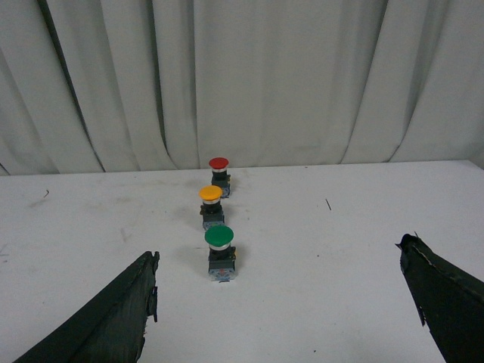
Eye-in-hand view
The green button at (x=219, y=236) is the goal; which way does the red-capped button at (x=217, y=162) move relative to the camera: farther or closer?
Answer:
closer
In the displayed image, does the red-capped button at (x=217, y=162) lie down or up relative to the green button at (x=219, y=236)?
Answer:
up
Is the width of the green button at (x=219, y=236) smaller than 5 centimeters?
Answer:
yes
